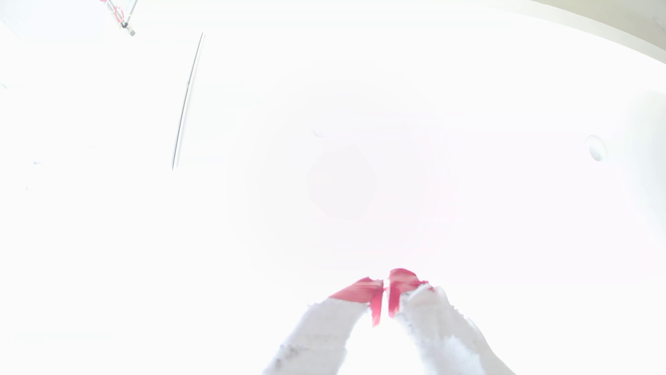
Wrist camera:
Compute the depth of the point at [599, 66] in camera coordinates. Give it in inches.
Roughly 12.1 in.

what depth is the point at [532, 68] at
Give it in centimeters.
30.6 cm from the camera.

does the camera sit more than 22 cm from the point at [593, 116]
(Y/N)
Y

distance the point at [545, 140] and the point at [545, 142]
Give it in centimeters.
About 0.2 cm, straight-line.

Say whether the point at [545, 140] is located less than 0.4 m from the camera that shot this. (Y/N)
Y

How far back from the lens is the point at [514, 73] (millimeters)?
306 mm.

